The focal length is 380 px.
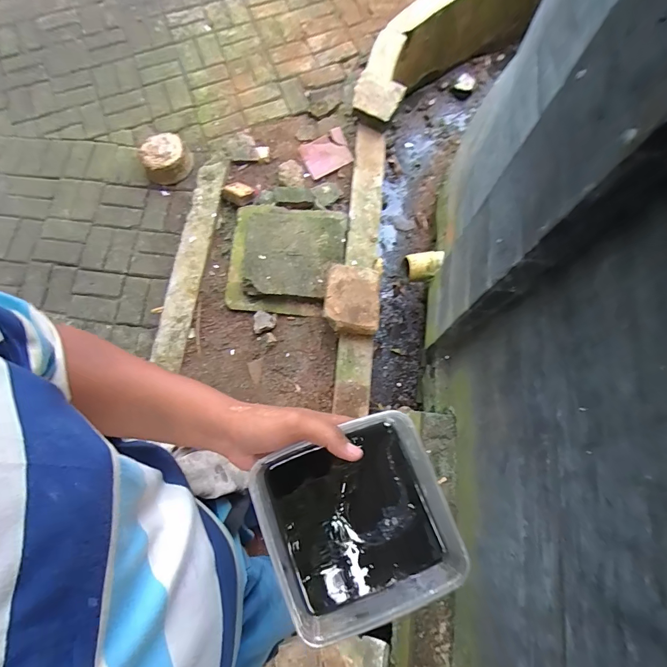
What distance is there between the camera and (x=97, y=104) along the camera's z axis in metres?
1.671

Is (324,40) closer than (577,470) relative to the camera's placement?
No

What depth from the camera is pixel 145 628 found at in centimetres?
24.2

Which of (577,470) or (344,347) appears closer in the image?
(577,470)

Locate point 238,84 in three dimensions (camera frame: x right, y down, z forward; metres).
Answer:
(-0.466, -1.218, 1.911)

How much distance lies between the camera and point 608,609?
1.864ft

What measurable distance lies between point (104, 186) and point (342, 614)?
183.7cm

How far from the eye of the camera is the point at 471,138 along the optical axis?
169.7 cm

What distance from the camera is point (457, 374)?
4.488 ft

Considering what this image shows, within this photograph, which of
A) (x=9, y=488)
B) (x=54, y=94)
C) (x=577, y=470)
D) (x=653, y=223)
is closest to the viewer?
(x=9, y=488)

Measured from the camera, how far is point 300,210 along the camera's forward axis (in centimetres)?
166.3

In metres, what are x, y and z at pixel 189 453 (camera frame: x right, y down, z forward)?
(-0.192, 0.160, 0.503)

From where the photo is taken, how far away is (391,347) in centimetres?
185.6

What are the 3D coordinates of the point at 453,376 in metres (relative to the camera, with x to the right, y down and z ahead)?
(0.437, 0.159, 1.398)

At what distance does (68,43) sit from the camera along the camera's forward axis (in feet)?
5.234

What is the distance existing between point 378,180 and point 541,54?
29.44 inches

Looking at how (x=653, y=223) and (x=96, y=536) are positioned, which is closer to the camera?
(x=96, y=536)

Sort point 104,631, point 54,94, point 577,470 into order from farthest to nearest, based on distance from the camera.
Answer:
point 54,94 > point 577,470 > point 104,631

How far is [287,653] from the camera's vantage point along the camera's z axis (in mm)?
1100

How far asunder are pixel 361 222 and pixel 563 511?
1270mm

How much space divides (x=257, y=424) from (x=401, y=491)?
0.524 feet

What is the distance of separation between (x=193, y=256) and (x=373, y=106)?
3.365 ft

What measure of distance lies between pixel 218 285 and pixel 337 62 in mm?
1415
